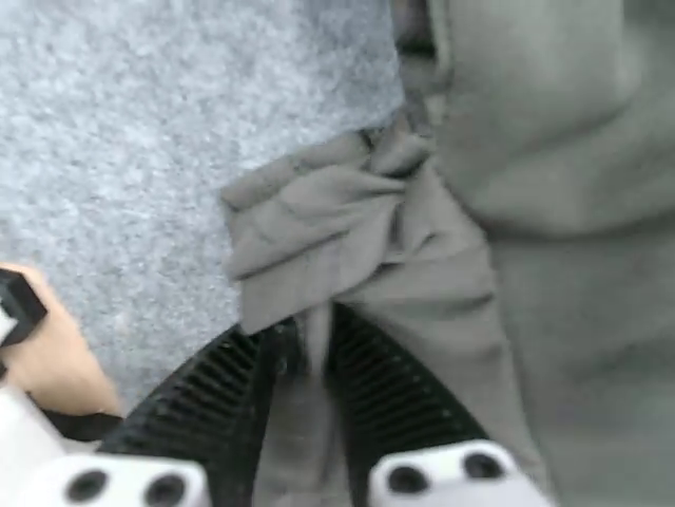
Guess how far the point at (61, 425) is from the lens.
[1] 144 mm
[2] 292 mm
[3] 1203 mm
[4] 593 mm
1

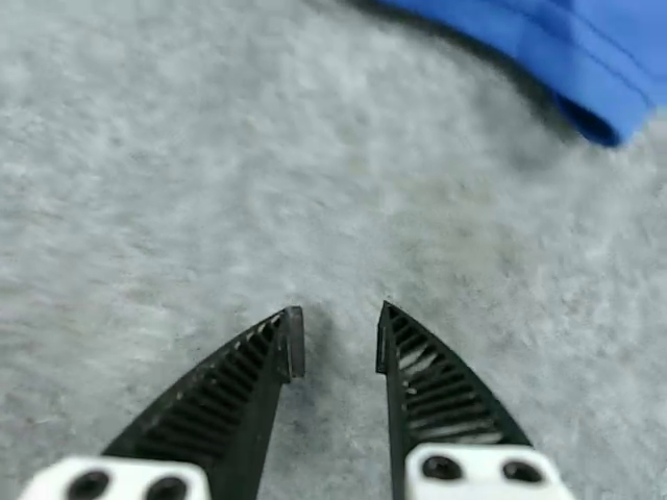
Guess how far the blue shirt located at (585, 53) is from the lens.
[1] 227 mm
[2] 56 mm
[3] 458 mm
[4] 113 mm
4

